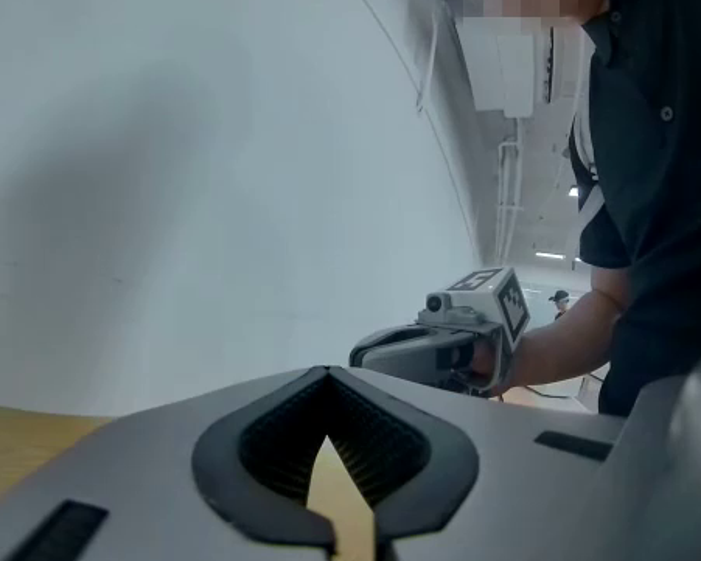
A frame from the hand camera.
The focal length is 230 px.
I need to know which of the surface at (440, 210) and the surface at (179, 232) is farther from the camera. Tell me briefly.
It would be the surface at (440, 210).
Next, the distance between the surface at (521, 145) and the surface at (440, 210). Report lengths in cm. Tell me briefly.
Approximately 140.8 cm.
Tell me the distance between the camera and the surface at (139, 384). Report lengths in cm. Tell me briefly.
Somewhere near 30.3 cm.
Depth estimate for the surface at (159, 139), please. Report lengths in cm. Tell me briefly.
The depth is 25.5 cm.
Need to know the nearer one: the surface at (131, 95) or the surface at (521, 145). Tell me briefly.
The surface at (131, 95), by the look of it.
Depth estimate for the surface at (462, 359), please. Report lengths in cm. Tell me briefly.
It's 20.5 cm away.
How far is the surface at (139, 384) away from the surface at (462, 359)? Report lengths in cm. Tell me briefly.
approx 48.4 cm
